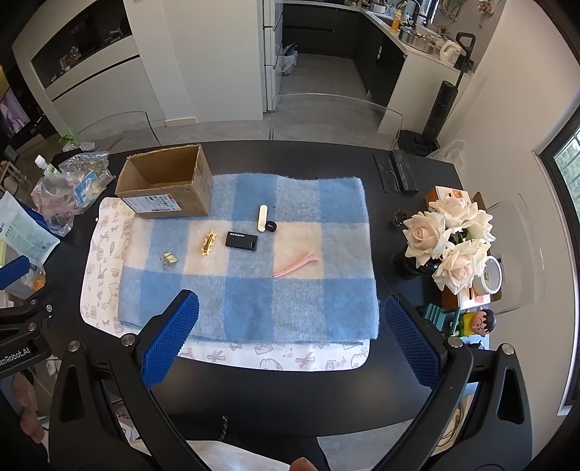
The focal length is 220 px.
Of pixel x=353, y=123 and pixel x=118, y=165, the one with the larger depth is pixel x=353, y=123.
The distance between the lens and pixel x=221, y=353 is 0.395 metres.
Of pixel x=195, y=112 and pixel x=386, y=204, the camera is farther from pixel x=195, y=112.
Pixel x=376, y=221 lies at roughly 0.553 metres from the camera.
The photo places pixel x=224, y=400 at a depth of 0.354 metres.
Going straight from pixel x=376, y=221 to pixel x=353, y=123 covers 1.576 metres.
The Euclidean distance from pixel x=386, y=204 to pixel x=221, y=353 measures 0.552 metres.
